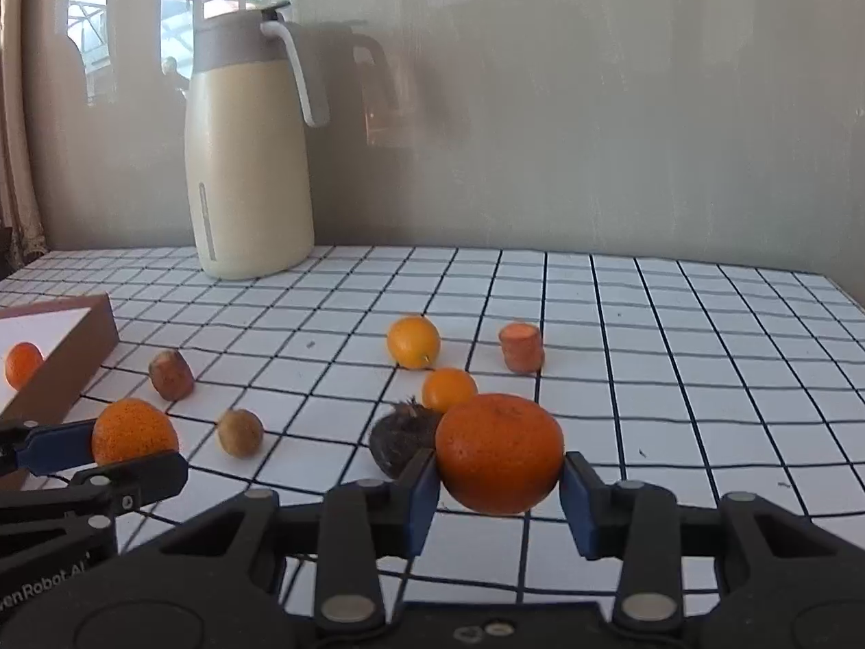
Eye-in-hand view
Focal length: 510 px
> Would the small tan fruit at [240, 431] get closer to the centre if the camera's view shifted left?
yes
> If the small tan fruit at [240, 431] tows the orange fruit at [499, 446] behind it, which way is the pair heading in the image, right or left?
left
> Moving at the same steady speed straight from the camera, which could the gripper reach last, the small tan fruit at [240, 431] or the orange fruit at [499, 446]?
the small tan fruit
